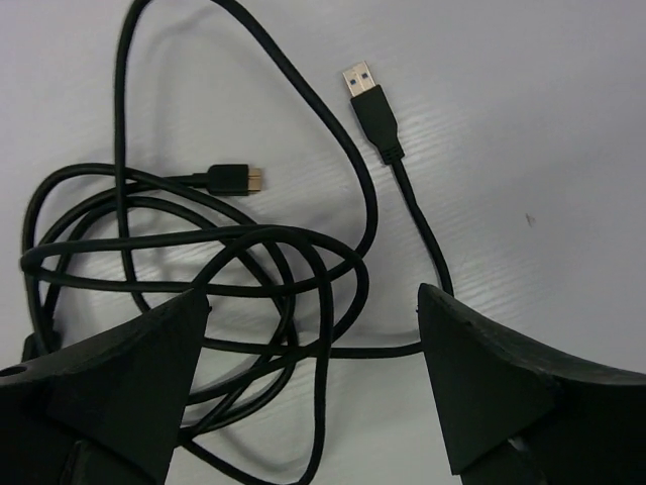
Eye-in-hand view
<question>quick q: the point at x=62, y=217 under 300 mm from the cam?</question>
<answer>Yes</answer>
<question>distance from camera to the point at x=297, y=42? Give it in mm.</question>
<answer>195 mm</answer>
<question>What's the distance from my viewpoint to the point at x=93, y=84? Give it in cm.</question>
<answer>20.0 cm</answer>
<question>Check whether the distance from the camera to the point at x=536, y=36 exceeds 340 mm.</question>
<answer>No</answer>
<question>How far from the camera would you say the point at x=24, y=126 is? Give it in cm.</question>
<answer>20.3 cm</answer>
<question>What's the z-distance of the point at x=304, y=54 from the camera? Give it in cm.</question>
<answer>19.5 cm</answer>
